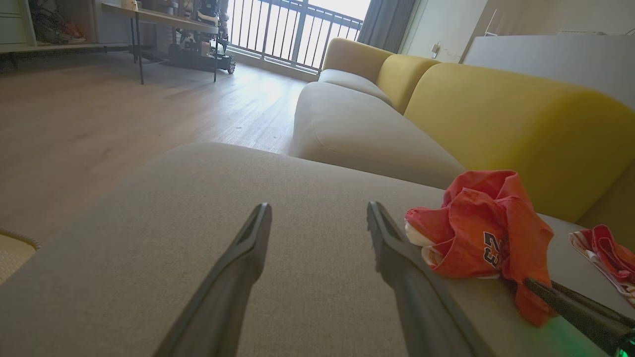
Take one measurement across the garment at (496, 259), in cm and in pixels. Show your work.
Actual span ≈ 19.8 cm
Edge pixels: (451, 184), (537, 326)
Span in the image = √((537 - 451)² + (326 - 184)²) = 166 px
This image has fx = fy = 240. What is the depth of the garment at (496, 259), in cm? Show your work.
Distance from the camera = focal length × actual span / span in the image = 240 × 19.8 / 166 = 28.6 cm
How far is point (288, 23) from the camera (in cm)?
353.0
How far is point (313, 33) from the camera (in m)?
3.589
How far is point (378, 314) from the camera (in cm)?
22.3
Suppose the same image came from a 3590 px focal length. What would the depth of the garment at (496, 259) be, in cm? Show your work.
Distance from the camera = focal length × actual span / span in the image = 3590 × 19.8 / 166 = 428.2 cm
